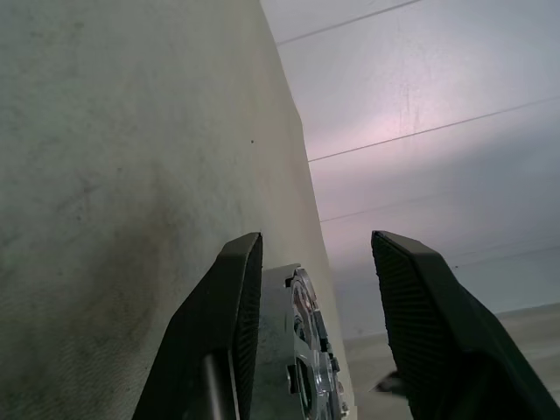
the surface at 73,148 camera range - 0.09 metres
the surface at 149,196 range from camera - 0.13 metres
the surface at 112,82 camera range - 0.12 metres
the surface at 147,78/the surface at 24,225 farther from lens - the surface at 147,78
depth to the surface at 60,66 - 0.10 metres
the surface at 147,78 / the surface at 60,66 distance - 0.05 metres
